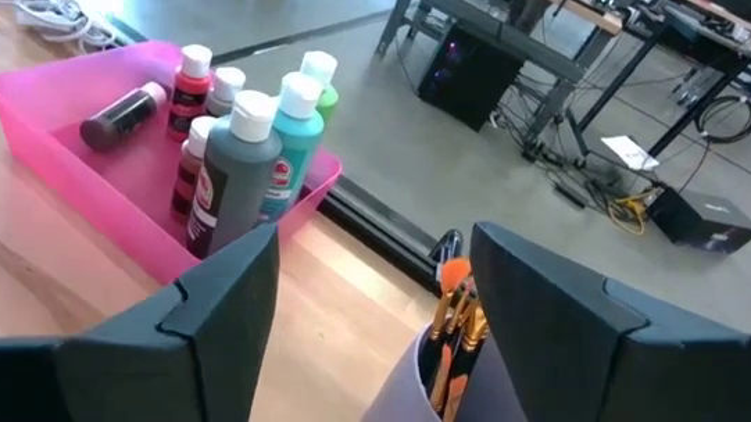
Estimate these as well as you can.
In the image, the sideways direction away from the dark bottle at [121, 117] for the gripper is right.
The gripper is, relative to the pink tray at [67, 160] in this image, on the right.
